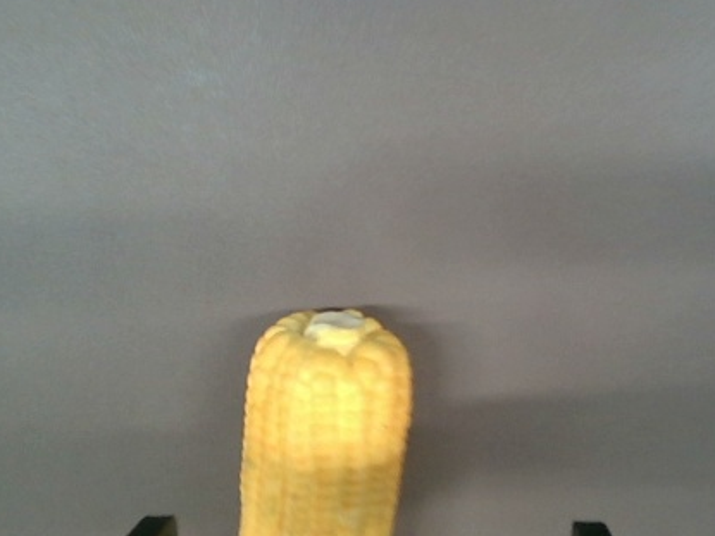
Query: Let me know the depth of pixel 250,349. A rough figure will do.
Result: approximately 23 centimetres
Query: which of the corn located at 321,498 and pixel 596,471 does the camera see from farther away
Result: pixel 596,471
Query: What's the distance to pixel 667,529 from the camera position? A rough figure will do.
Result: approximately 23 centimetres
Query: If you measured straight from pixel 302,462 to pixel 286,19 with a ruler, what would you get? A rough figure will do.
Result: approximately 13 centimetres
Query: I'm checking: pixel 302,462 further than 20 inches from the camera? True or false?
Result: false
